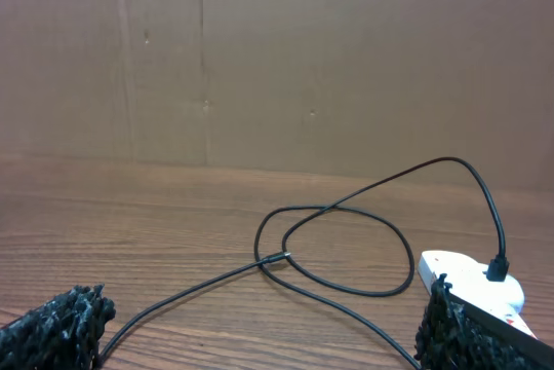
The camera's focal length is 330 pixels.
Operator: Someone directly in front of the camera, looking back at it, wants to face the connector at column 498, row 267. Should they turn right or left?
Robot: left
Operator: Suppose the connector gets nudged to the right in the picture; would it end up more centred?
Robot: no
